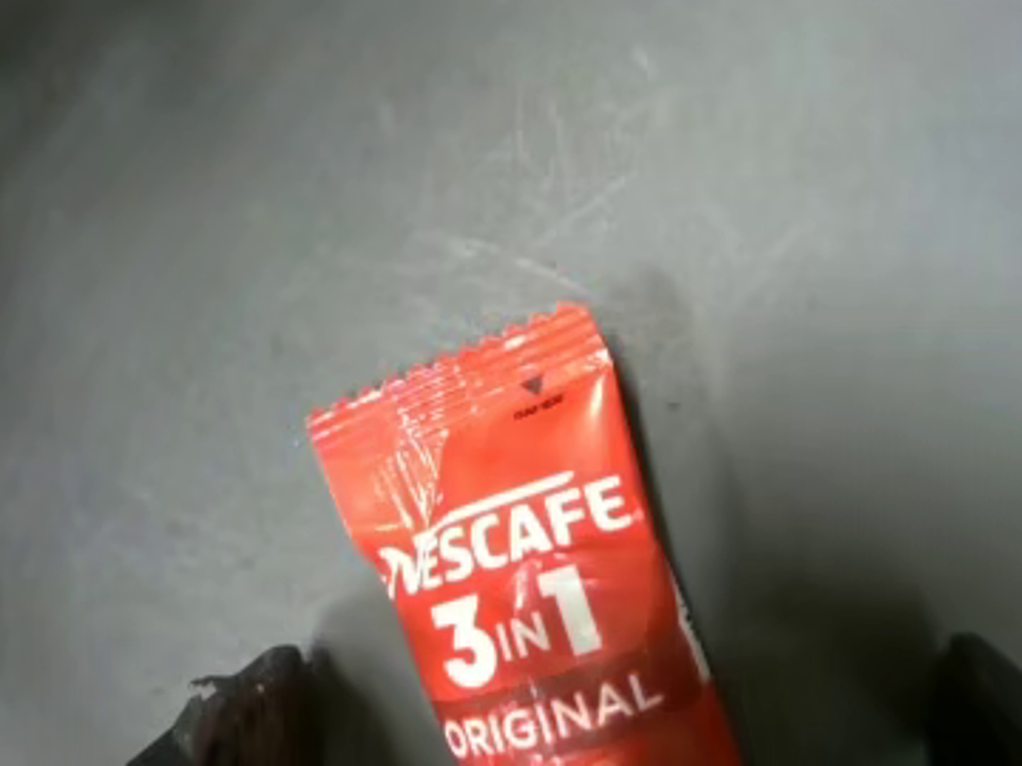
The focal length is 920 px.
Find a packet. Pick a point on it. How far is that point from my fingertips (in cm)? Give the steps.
Where the fingertips would meet: at (641, 696), depth: about 9.5 cm
Packet: at (481, 452), depth: about 9.3 cm
Ahead = object depth - fingertip depth = 9.3 - 9.5 = -0.2 cm
Right of the fingertips: about -1.6 cm
Down from the fingertips: about -2.5 cm
Total distance = sqrt(ahead^2 + right^2 + down^2) = sqrt((-0.2)^2 + (-1.6)^2 + (-2.5)^2) = 3.0 cm
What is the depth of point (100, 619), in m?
0.10
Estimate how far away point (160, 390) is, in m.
0.10
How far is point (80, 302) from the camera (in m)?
0.10
